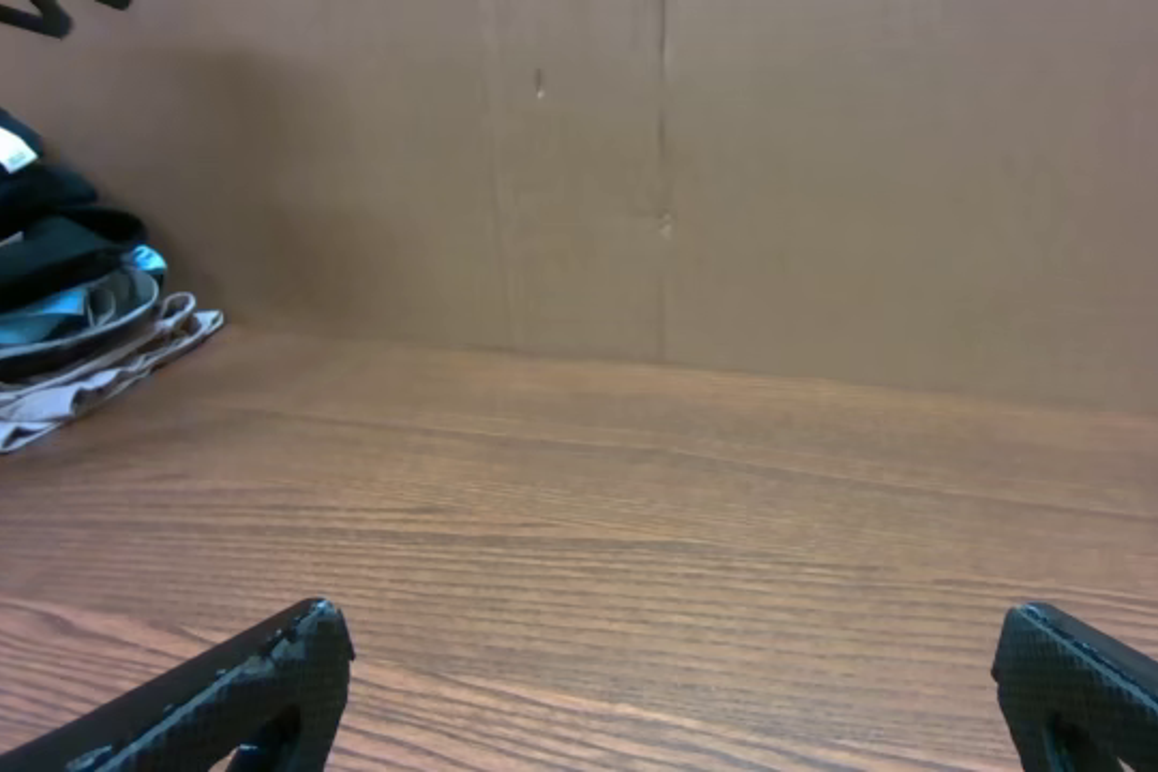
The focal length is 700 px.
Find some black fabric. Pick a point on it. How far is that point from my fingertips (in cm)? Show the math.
Where the fingertips would meet: pixel (669, 638), depth ≈ 9.5 cm
Black fabric: pixel (61, 258), depth ≈ 52.9 cm
Ahead = object depth - fingertip depth = 52.9 - 9.5 = 43.4 cm
Right of the fingertips ≈ -46.9 cm
Down from the fingertips ≈ -13.1 cm
Distance = √(ahead² + right² + down²) = √(43.4² + (-46.9)² + (-13.1)²) = 65.2 cm
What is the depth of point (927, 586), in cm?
38.4
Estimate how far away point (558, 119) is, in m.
0.56
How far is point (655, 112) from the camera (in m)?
0.55
